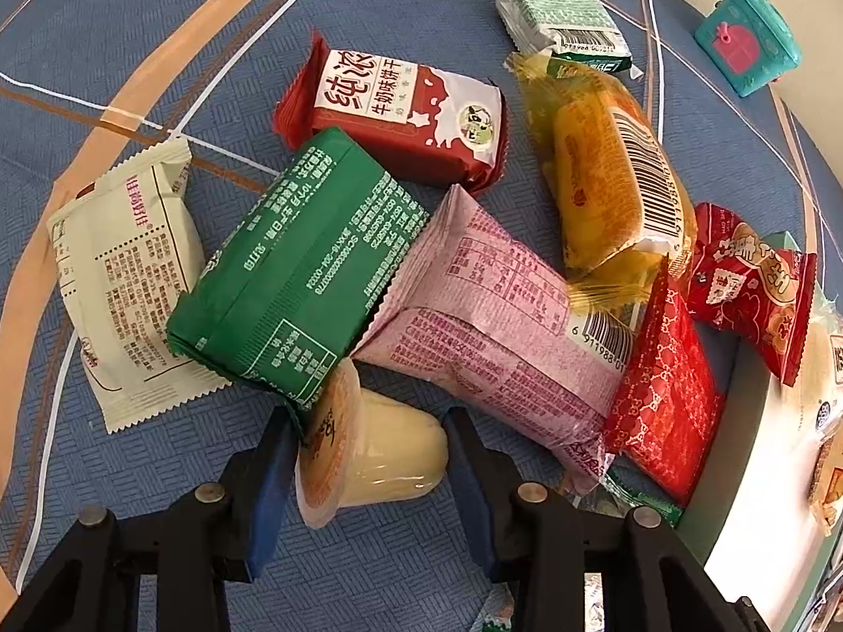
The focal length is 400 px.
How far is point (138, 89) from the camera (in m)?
0.136
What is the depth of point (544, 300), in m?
0.102
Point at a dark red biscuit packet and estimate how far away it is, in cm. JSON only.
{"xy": [401, 119], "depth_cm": 11.8}
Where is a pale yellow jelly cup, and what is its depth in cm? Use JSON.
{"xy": [375, 448], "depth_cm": 9.1}
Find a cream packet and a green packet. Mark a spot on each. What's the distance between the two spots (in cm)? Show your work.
Cream packet: at (127, 285), depth: about 10.8 cm
Green packet: at (296, 265), depth: about 9.8 cm
Difference in the image plane: about 5.6 cm
Depth difference = 10.8 - 9.8 = 1.0 cm
Total distance = sqrt(difference in the image plane^2 + depth difference^2) = sqrt(5.6^2 + 1.0^2) = 5.7 cm
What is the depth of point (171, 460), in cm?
11.8
